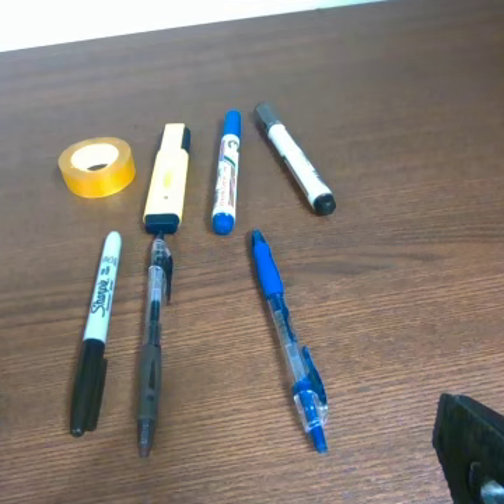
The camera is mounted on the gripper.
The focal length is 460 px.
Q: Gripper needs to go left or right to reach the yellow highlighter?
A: Left
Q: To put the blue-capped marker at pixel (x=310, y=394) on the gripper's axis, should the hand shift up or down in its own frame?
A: Down
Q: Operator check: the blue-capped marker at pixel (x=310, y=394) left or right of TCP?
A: Right
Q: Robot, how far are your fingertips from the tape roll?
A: 11.7 in
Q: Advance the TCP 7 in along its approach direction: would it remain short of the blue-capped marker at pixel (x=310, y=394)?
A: No
